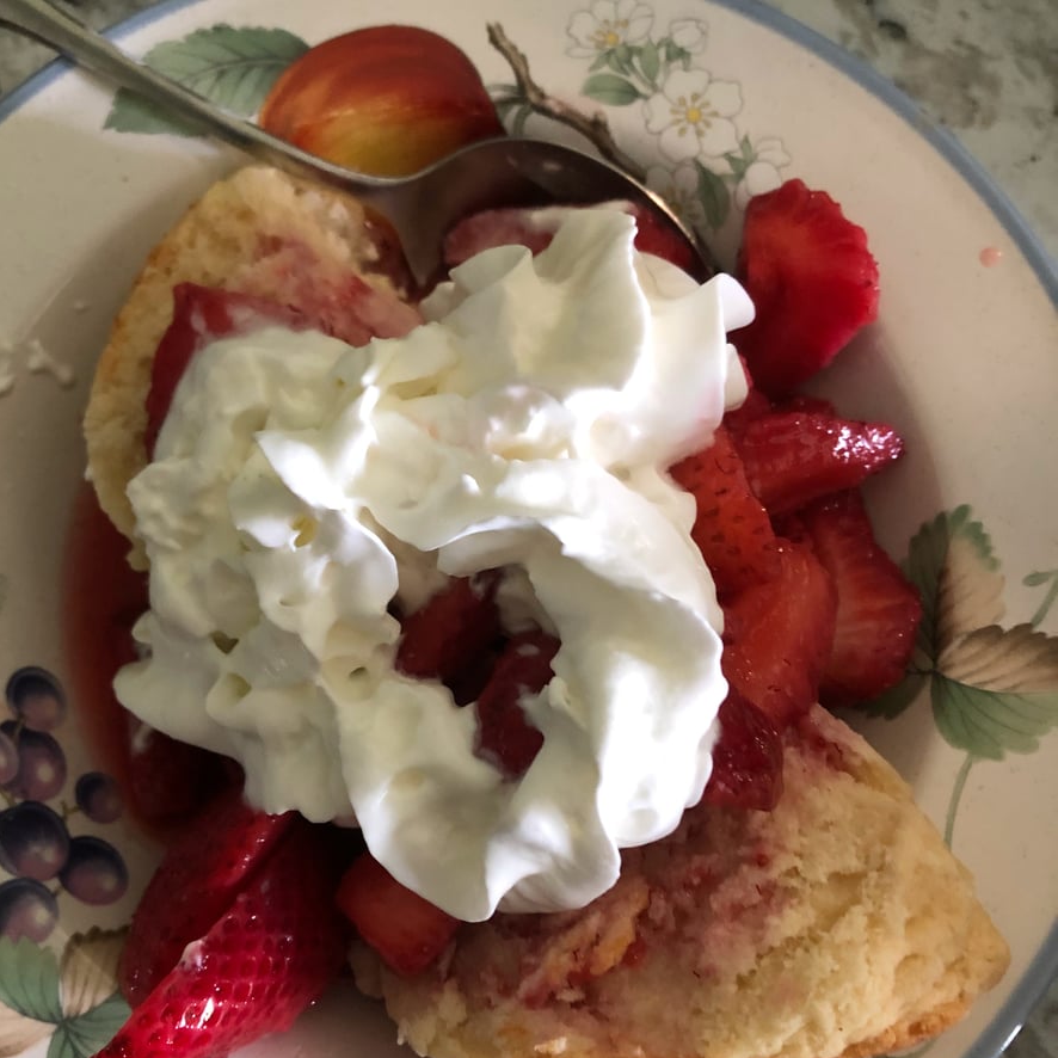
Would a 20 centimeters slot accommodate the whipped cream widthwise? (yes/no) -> yes
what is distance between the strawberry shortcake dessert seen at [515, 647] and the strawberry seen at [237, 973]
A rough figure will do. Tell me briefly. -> I get 8 centimeters.
